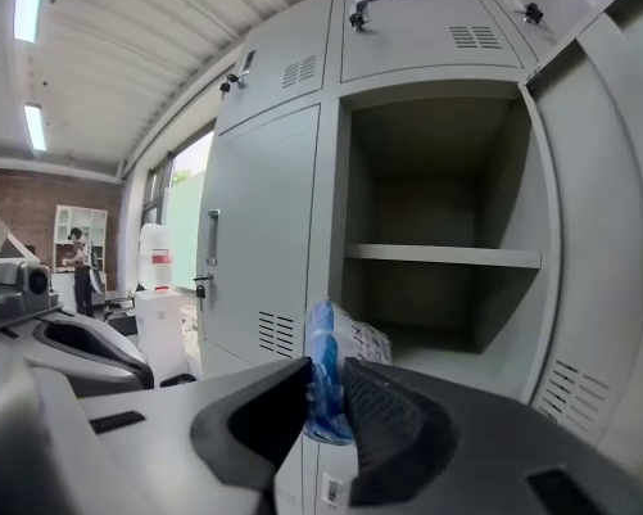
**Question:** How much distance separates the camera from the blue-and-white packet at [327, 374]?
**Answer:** 10.6 centimeters, roughly.

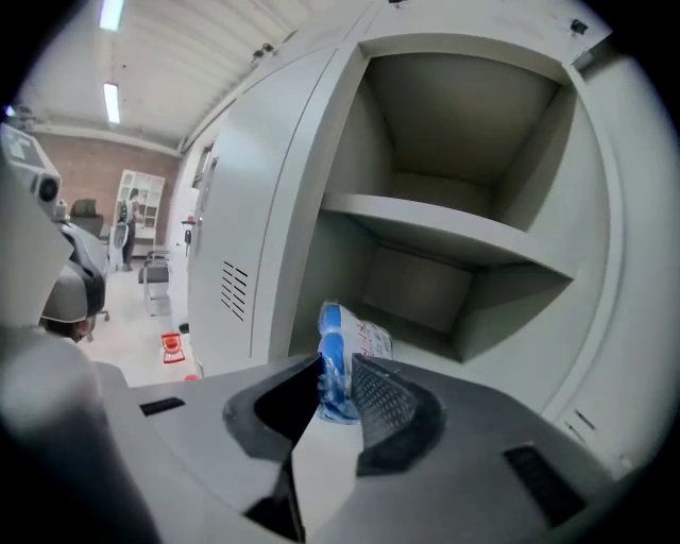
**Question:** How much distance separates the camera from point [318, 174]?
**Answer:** 13.2 centimeters, roughly.

